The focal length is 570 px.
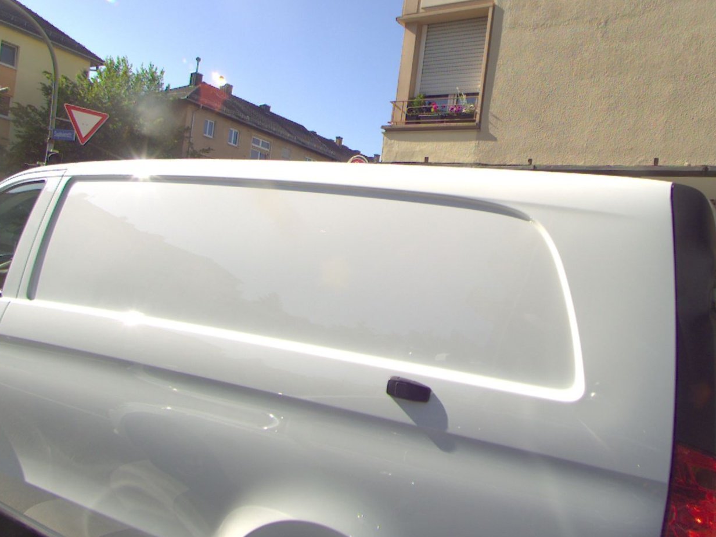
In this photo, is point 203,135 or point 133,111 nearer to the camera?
point 133,111

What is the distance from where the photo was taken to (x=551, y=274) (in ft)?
4.02

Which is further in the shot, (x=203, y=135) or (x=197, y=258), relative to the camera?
(x=203, y=135)

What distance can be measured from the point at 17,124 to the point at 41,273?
33.2m

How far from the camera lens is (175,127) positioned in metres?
44.2

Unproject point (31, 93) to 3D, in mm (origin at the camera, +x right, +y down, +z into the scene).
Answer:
(-18804, -9703, 35039)

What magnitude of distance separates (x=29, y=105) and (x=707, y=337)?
40.1m

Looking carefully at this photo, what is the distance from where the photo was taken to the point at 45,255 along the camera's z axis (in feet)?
8.69

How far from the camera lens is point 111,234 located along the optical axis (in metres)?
2.46

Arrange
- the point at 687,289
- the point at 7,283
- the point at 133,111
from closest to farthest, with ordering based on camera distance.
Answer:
the point at 687,289
the point at 7,283
the point at 133,111

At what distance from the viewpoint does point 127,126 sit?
32.3 meters

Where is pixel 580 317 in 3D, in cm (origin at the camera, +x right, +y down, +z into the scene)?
(56, 12, 140)

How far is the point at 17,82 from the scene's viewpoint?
1354 inches

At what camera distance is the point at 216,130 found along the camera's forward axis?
45898 mm

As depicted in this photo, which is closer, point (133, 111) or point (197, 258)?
point (197, 258)

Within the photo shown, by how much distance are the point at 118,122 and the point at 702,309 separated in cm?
3267

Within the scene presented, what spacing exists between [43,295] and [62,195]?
46 centimetres

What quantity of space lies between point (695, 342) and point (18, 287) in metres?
2.70

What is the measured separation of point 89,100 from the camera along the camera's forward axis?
1177 inches

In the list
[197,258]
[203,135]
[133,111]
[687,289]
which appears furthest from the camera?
[203,135]

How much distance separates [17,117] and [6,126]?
12.8 ft

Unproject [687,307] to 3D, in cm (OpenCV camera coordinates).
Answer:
(77, 9, 128)

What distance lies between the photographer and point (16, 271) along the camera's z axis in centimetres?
270
